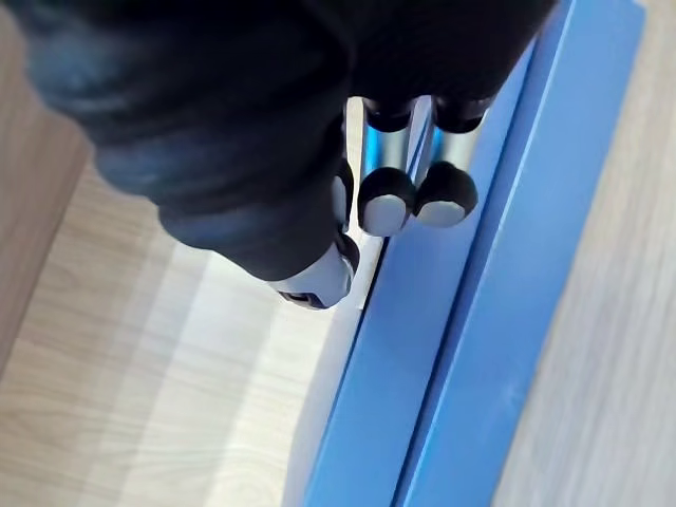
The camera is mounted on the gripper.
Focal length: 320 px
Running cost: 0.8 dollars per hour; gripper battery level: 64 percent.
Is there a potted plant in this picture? No, there isn't.
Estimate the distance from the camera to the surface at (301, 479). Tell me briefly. Maybe 148 mm.
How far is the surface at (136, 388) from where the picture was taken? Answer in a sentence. It's about 288 mm away.
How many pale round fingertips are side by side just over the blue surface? Two.
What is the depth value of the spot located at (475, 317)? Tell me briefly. Around 129 mm.
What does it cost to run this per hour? 0.8 dollars.
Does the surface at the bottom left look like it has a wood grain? Yes, it does.
